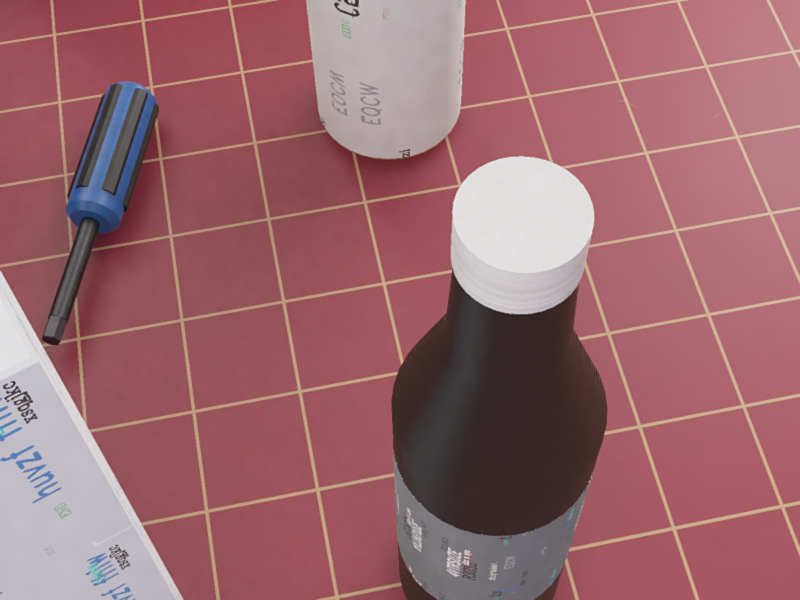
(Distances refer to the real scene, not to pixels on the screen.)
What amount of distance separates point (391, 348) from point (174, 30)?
8.15 inches

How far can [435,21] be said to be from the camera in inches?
19.08

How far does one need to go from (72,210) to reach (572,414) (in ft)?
0.934

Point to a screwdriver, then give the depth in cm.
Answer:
(102, 185), 52.2 cm

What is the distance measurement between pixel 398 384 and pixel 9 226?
0.271 metres

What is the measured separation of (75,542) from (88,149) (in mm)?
333

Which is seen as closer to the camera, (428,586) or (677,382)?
(428,586)

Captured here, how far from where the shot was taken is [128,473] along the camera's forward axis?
0.480 meters

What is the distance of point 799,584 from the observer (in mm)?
453

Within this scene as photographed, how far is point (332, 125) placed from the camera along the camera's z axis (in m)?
0.548

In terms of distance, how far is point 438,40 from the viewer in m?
0.496

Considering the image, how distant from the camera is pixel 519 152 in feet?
1.828

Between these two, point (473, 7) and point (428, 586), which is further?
point (473, 7)

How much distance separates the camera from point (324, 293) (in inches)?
20.49

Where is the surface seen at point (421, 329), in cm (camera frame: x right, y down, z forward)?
(0.9, 1.2, 51.1)

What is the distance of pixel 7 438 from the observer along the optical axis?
0.625ft

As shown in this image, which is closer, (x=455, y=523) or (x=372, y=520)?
(x=455, y=523)

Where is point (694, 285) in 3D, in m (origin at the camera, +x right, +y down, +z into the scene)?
(0.125, -0.006, 0.520)
